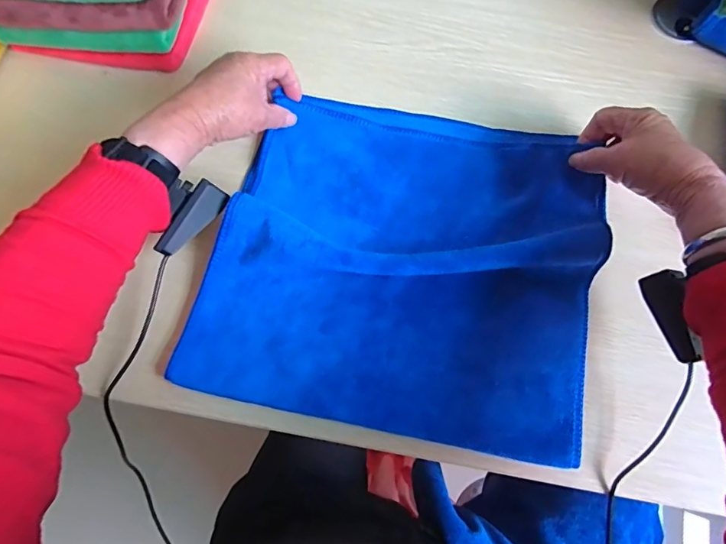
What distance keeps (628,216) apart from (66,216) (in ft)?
1.53

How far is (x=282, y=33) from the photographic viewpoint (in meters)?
0.49

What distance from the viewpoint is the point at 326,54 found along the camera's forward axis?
18.69 inches

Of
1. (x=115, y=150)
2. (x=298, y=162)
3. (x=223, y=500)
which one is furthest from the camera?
(x=223, y=500)

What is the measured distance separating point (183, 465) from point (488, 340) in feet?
1.20

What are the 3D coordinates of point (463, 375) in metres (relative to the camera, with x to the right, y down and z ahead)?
(0.084, 0.086, 0.354)

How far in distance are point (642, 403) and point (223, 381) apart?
0.34 m

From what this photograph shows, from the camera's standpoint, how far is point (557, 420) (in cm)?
33.6

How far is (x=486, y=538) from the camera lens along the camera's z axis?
450 mm

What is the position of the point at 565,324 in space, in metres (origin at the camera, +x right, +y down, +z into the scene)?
(0.173, 0.045, 0.355)

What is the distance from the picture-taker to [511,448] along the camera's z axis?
0.33m

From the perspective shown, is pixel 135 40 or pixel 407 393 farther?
pixel 135 40

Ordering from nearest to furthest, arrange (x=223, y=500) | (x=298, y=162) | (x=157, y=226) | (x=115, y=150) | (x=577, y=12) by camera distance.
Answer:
1. (x=115, y=150)
2. (x=157, y=226)
3. (x=298, y=162)
4. (x=577, y=12)
5. (x=223, y=500)

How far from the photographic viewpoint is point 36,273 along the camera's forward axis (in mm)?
300

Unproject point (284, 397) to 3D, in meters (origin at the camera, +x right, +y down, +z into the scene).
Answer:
(-0.063, 0.103, 0.365)

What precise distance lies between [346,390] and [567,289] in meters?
0.20

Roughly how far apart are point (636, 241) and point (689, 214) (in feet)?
0.38

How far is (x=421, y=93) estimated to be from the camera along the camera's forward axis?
1.498 ft

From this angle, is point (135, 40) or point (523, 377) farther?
point (135, 40)

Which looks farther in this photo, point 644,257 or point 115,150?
point 644,257

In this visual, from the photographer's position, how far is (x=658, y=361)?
0.35 meters

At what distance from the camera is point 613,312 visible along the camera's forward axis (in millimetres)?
365

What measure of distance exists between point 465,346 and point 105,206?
0.28 meters
